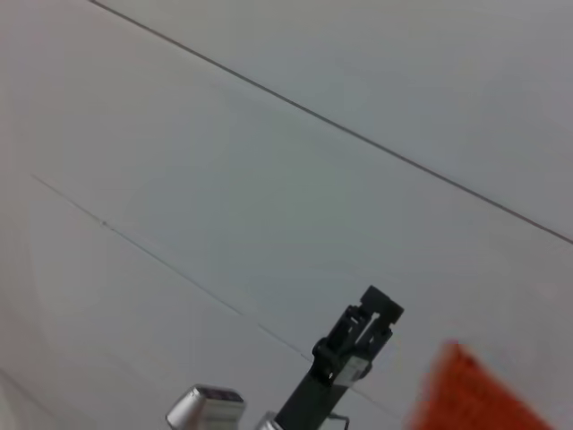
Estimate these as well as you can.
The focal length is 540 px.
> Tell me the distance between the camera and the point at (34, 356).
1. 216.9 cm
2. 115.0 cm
2
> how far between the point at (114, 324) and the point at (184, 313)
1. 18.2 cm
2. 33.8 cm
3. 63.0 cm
1
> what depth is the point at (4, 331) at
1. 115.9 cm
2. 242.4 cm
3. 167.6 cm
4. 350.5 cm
1
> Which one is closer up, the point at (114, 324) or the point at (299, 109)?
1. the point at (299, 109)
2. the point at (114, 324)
1
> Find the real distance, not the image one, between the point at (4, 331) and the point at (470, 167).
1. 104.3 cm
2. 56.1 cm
1
